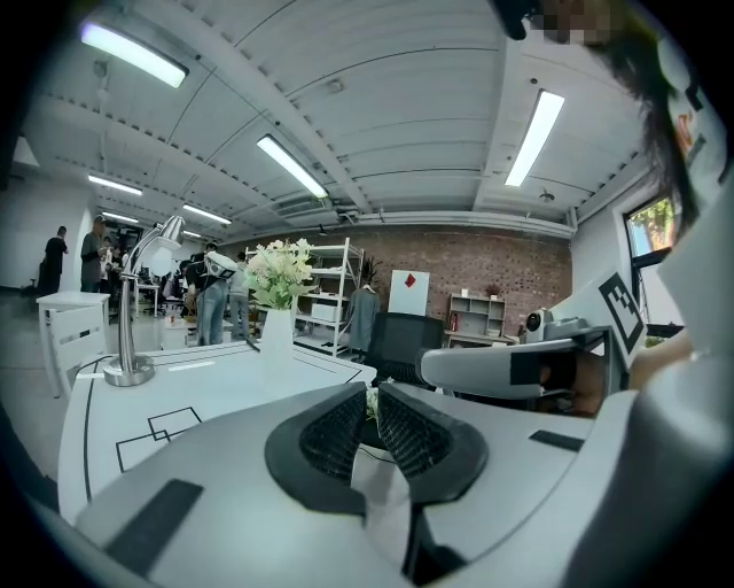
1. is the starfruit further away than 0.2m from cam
I don't see any starfruit in this image.
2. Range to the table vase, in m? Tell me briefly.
About 0.33m from the camera.
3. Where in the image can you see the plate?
I don't see a plate.
